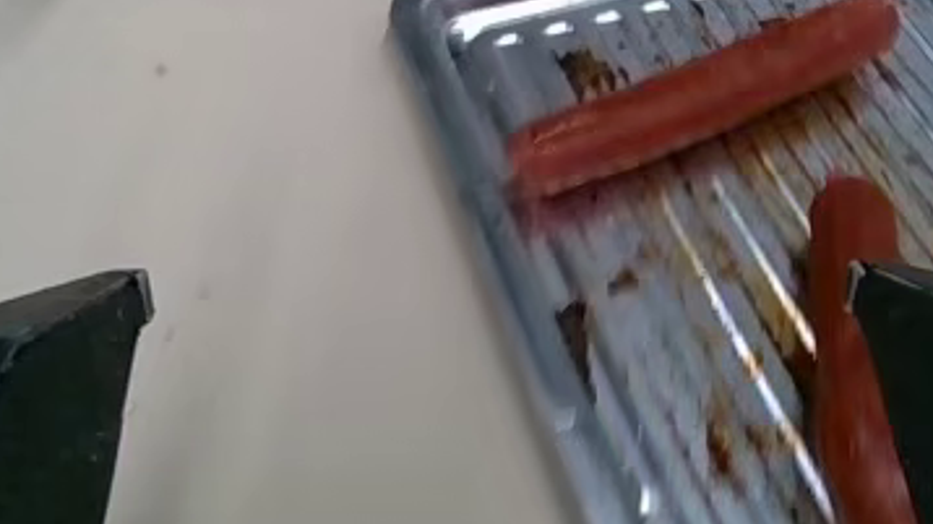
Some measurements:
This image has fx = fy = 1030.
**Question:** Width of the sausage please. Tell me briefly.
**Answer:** Best guess: 1.7 centimetres.

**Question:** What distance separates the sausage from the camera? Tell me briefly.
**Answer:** Looks like 21.5 centimetres.

